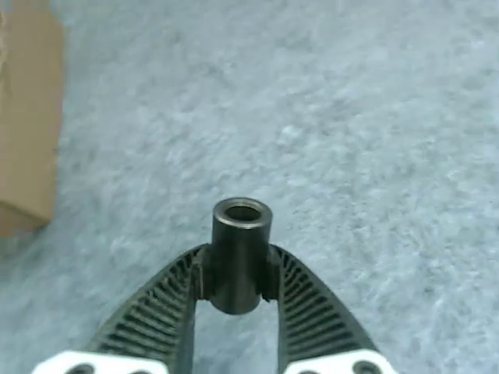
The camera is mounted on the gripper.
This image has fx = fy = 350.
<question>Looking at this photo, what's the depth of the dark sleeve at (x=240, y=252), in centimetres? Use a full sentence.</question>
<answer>From where the picture was taken, the dark sleeve at (x=240, y=252) is about 11 centimetres away.</answer>
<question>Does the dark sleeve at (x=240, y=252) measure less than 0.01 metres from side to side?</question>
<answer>No</answer>
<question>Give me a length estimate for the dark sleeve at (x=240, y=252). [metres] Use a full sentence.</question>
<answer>The overall length of the dark sleeve at (x=240, y=252) works out to 0.04 metres.</answer>
